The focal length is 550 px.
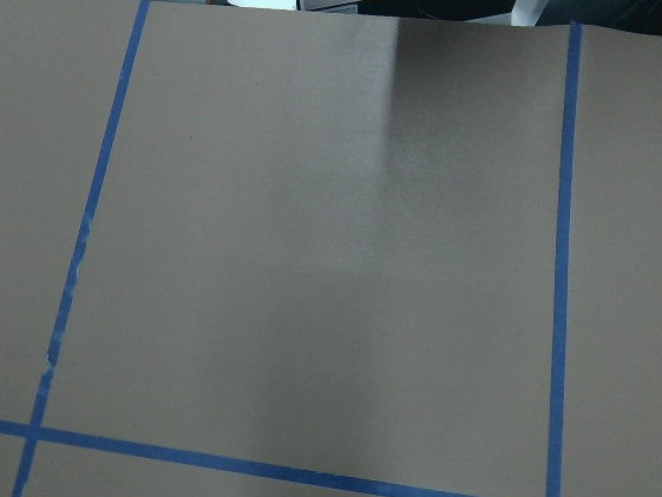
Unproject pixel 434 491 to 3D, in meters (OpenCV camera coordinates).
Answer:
(0.076, 0.179, 0.406)

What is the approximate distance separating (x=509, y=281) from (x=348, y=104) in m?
0.204

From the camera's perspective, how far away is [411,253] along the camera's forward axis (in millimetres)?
448

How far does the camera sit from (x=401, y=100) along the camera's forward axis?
1.574ft

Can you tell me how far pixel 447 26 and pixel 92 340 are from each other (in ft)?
1.356

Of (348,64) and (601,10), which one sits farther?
(601,10)

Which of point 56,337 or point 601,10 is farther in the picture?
point 601,10

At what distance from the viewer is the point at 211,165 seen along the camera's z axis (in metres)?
0.478

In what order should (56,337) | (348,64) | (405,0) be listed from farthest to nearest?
(405,0)
(348,64)
(56,337)

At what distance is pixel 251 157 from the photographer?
477mm

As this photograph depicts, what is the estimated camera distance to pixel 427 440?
1.362 feet

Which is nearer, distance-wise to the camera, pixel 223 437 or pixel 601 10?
pixel 223 437

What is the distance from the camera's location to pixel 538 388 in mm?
418

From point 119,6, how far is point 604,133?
46.1cm

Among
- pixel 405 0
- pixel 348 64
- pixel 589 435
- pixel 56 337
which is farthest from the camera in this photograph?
pixel 405 0

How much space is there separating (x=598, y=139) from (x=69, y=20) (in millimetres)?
502

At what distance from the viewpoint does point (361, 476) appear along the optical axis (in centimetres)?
41.3

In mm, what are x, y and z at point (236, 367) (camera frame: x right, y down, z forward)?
(-75, 95, 437)

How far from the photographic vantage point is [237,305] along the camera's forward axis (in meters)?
0.448

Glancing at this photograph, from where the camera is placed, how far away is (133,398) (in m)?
0.436

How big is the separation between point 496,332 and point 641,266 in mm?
127

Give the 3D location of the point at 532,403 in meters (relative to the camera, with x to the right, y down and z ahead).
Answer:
(0.152, 0.117, 0.416)

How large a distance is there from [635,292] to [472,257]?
0.127 m
